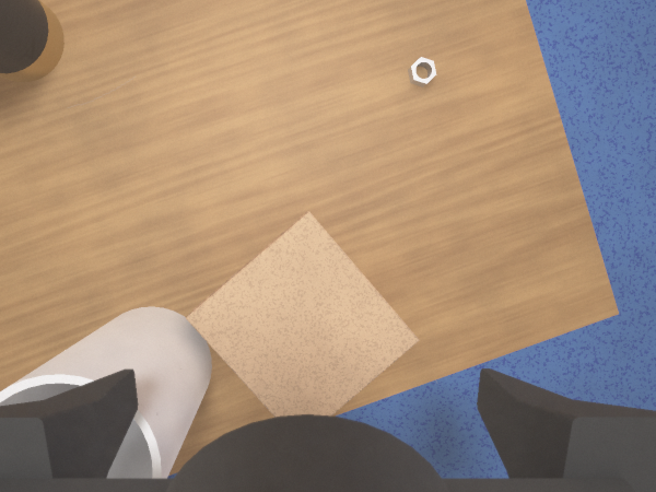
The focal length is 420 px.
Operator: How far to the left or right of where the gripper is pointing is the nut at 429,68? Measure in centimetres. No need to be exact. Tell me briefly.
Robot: For the nut at 429,68: 7 centimeters right.
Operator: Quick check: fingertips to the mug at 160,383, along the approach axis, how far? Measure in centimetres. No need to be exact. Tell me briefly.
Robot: Approx. 3 centimeters.
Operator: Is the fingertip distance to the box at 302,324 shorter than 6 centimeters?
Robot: nope
